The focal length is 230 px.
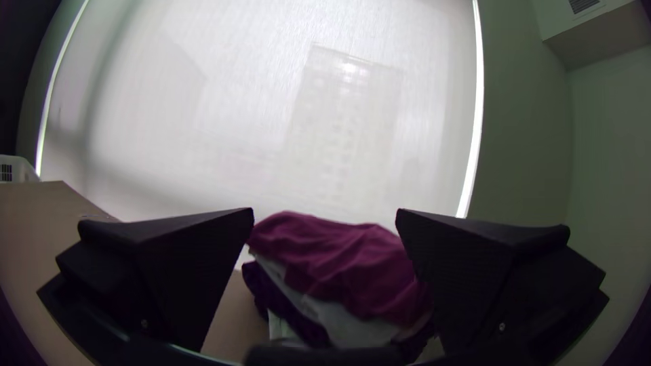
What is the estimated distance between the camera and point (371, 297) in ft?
0.722

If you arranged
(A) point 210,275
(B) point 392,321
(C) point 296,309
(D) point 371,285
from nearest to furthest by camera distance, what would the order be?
(A) point 210,275
(B) point 392,321
(D) point 371,285
(C) point 296,309

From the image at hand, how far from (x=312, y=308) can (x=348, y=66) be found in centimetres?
61.5

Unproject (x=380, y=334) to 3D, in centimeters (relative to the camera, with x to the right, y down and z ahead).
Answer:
(5.8, 19.2, 19.0)

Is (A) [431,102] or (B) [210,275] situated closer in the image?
(B) [210,275]

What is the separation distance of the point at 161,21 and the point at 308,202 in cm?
81.9

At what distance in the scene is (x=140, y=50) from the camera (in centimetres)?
56.3

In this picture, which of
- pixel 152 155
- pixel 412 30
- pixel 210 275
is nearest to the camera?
pixel 210 275

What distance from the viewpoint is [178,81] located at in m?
0.589

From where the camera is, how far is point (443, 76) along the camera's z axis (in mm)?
692

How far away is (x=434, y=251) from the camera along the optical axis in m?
0.072

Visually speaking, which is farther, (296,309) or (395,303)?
(296,309)

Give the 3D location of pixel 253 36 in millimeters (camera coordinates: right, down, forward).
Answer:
(-219, -359, 618)

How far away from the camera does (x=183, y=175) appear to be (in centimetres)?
59.2

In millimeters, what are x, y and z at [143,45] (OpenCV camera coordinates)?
(-649, -392, 564)

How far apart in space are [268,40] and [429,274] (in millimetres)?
707

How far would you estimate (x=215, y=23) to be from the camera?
602mm

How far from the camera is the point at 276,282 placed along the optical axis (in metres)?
0.321

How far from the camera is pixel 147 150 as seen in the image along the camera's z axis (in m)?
0.574

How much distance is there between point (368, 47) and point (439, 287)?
711mm

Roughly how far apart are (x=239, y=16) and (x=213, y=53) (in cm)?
14.8

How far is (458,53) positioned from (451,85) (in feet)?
0.474

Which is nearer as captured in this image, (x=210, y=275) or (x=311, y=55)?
(x=210, y=275)
